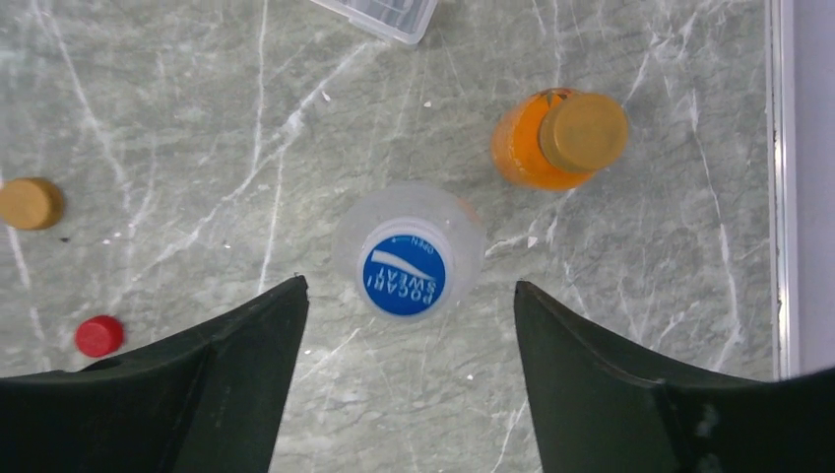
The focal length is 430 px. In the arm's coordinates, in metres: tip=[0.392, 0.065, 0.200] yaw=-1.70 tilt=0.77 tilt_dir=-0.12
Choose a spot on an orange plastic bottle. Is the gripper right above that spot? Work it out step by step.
Orange plastic bottle: at (560, 135)
Spot straight below the gripper: (408, 288)
Offset right in the picture ≈ 0.073 m
Offset up in the picture ≈ 0.062 m
Picture right, in the arm's axes = (cos(yaw), sin(yaw)) = (cos(-1.70), sin(-1.70)) = (-0.129, -0.992)
Picture up, in the arm's axes = (-sin(yaw), cos(yaw)) = (0.992, -0.129)
Move = offset right · picture right + offset up · picture up = 0.073 · (-0.129, -0.992) + 0.062 · (0.992, -0.129) = (0.052, -0.080) m
Goal = tip + move = (0.392, 0.065) + (0.052, -0.080) = (0.444, -0.015) m
Length of the move = √(0.052² + (-0.080)²) = 0.095 m
Lined up (within 0.02 m)? 0.095 ≥ 0.02, so no
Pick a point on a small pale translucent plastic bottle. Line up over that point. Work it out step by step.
Small pale translucent plastic bottle: at (410, 236)
Spot straight below the gripper: (408, 288)
Offset right in the picture ≈ 0.001 m
Offset up in the picture ≈ 0.020 m
Picture right, in the arm's axes = (cos(yaw), sin(yaw)) = (cos(-1.70), sin(-1.70)) = (-0.129, -0.992)
Picture up, in the arm's axes = (-sin(yaw), cos(yaw)) = (0.992, -0.129)
Move = offset right · picture right + offset up · picture up = 0.001 · (-0.129, -0.992) + 0.020 · (0.992, -0.129) = (0.020, -0.004) m
Goal = tip + move = (0.392, 0.065) + (0.020, -0.004) = (0.412, 0.061) m
Length of the move = √(0.020² + (-0.004)²) = 0.02040 m
Lined up already (within 0.02 m)? 0.02040 ≥ 0.02, so no
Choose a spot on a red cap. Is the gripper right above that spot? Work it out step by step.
Red cap: at (99, 334)
Spot straight below the gripper: (408, 288)
Offset right in the picture ≈ -0.252 m
Offset up in the picture ≈ -0.077 m
Picture right, in the arm's axes = (cos(yaw), sin(yaw)) = (cos(-1.70), sin(-1.70)) = (-0.129, -0.992)
Picture up, in the arm's axes = (-sin(yaw), cos(yaw)) = (0.992, -0.129)
Move = offset right · picture right + offset up · picture up = -0.252 · (-0.129, -0.992) + (-0.077) · (0.992, -0.129) = (-0.044, 0.260) m
Goal = tip + move = (0.392, 0.065) + (-0.044, 0.260) = (0.348, 0.325) m
Length of the move = √((-0.044)² + 0.260²) = 0.264 m
Lined up (within 0.02 m)? 0.264 ≥ 0.02, so no
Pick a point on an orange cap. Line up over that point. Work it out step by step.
Orange cap: at (30, 194)
Spot straight below the gripper: (408, 288)
Offset right in the picture ≈ -0.292 m
Offset up in the picture ≈ 0.032 m
Picture right, in the arm's axes = (cos(yaw), sin(yaw)) = (cos(-1.70), sin(-1.70)) = (-0.129, -0.992)
Picture up, in the arm's axes = (-sin(yaw), cos(yaw)) = (0.992, -0.129)
Move = offset right · picture right + offset up · picture up = -0.292 · (-0.129, -0.992) + 0.032 · (0.992, -0.129) = (0.069, 0.286) m
Goal = tip + move = (0.392, 0.065) + (0.069, 0.286) = (0.461, 0.351) m
Length of the move = √(0.069² + 0.286²) = 0.294 m
Lined up already (within 0.02 m)? 0.294 ≥ 0.02, so no
